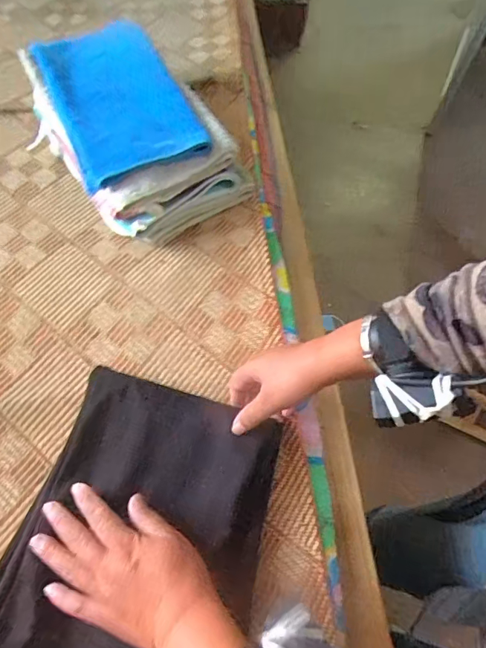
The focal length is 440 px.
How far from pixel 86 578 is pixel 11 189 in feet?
1.74

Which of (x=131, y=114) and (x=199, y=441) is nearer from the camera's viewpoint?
(x=199, y=441)

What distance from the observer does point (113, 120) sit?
56.9cm

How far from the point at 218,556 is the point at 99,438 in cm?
16.4

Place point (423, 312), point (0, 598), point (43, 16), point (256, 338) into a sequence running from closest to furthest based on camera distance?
point (423, 312)
point (0, 598)
point (256, 338)
point (43, 16)

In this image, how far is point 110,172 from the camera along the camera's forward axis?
0.53 meters

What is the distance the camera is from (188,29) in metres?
0.83

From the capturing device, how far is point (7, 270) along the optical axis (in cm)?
56.7

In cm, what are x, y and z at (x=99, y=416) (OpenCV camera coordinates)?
(-14.7, 9.5, 45.4)

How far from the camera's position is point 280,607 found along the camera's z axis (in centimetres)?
40.3

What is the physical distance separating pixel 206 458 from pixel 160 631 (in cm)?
16.4

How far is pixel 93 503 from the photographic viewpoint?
1.305 ft

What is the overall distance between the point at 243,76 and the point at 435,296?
1.913 ft

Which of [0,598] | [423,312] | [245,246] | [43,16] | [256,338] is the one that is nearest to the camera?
[423,312]

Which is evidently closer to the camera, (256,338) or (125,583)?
(125,583)

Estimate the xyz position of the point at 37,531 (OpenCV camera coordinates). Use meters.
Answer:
(-0.190, 0.192, 0.408)

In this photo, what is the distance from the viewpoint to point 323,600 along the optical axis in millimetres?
409

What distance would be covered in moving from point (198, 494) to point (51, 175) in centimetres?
50.0

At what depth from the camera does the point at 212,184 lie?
594 mm

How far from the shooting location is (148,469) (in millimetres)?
451

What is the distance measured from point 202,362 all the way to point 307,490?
0.599 feet

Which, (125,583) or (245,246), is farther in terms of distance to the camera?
(245,246)

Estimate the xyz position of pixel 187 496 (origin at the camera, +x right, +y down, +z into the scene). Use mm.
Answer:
(-56, 175, 447)
